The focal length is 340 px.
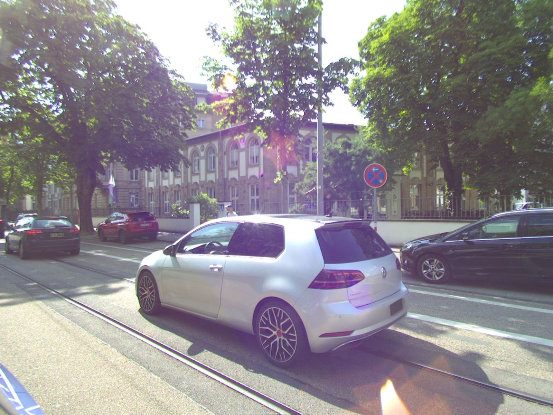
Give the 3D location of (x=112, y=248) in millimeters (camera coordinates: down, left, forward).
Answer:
(1877, 7819, 16503)

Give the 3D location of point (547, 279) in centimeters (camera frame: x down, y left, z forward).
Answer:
(122, -471, 598)

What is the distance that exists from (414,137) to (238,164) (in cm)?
1368

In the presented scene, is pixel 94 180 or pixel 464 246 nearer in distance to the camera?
pixel 464 246

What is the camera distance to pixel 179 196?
113 ft

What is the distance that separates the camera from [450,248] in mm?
6954

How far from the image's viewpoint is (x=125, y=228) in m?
17.3

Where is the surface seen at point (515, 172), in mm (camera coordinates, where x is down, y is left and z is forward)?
(-1637, -11551, 16613)

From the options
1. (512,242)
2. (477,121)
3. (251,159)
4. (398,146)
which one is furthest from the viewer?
(251,159)

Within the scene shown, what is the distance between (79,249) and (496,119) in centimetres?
1760

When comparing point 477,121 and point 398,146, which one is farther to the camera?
point 398,146

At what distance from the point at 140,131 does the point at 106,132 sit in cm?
191

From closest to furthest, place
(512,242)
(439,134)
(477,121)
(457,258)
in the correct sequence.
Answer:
(512,242), (457,258), (477,121), (439,134)

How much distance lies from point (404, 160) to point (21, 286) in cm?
2219

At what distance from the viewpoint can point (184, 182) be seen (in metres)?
33.3

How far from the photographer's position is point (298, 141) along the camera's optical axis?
10.8 meters

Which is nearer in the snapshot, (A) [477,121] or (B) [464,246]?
(B) [464,246]

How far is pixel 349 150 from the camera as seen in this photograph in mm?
20377

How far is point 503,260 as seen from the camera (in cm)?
631

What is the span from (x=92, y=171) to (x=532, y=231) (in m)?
24.3

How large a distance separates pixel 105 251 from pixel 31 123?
43.6ft

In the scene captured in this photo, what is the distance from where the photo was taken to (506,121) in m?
14.8

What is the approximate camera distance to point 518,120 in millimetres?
14545
